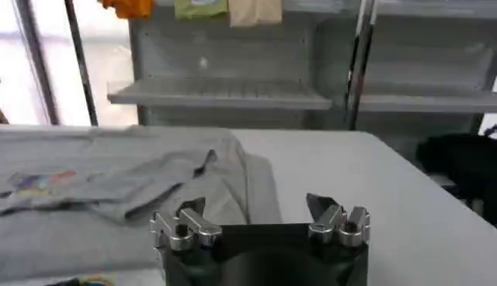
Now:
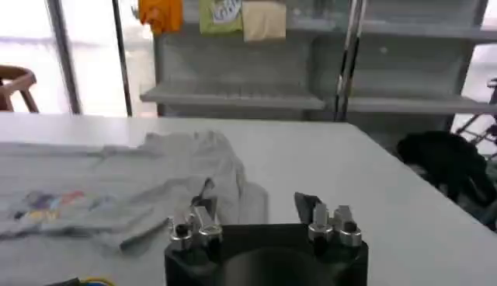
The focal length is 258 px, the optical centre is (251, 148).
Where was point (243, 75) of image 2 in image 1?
[235, 71]
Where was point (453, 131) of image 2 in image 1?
[481, 133]
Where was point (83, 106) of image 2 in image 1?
[60, 108]
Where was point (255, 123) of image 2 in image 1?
[232, 135]
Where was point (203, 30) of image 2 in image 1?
[179, 14]
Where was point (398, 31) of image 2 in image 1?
[423, 11]
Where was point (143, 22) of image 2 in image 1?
[106, 7]
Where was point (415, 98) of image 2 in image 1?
[439, 94]
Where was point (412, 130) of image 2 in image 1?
[433, 132]
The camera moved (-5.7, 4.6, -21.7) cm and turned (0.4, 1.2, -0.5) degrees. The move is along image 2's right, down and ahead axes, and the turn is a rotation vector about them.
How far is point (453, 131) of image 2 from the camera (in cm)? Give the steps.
In image 1: (481, 133)
Lens distortion: small
Corrected for the turn = (481, 133) rotated by (-0.4, -1.2, 0.5) degrees = (472, 137)
Parallax in x = 472 − 453 = 19 px
Pixels from centre = 472 − 251 = 221 px
Depth = (focal length × move right − pixels from centre × move ahead) ÷ parallax = (258 × (-5.7) − 221 × (-21.7)) ÷ 19 = (-1470.6 − (-4795.7)) ÷ 19 = 3325.1 ÷ 19 = 175.0 cm
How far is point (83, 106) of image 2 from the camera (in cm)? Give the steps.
In image 1: (60, 108)
Lens distortion: small
Corrected for the turn = (60, 108) rotated by (-0.4, -1.2, 0.5) degrees = (52, 108)
Parallax in x = 52 − 83 = -31 px
Pixels from centre = 52 − 251 = -199 px
Depth = (focal length × move right − pixels from centre × move ahead) ÷ parallax = (258 × (-5.7) − (-199) × (-21.7)) ÷ (-31) = (-1470.6 − 4318.3) ÷ (-31) = -5788.9 ÷ (-31) = 186.7 cm
